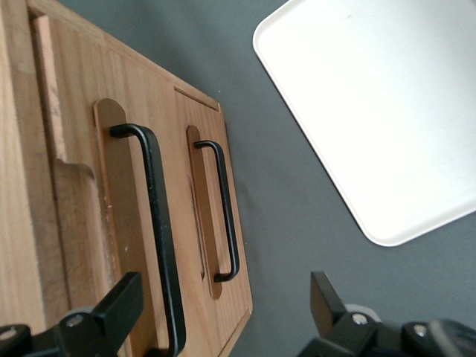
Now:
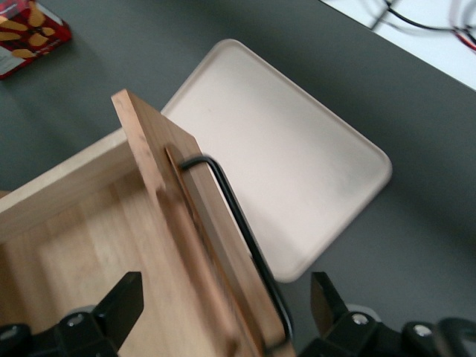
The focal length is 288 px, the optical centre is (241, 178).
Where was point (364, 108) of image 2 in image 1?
out of view
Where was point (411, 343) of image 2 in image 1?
on the gripper
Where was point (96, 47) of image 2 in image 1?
out of view
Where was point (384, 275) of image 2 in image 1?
out of view
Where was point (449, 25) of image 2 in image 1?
out of view
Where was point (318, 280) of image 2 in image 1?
on the gripper
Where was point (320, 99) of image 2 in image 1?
out of view
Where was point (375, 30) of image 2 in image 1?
out of view
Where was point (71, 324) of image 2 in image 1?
on the gripper
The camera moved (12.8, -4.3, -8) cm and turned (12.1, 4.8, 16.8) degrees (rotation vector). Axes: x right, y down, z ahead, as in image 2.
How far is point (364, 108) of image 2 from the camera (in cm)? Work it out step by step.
Match in image 1: out of view, so can't triangulate
Depth ≈ 47.4 cm
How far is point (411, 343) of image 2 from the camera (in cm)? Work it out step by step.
Match in image 1: it moves with the camera, so can't triangulate
Depth ≈ 8.6 cm
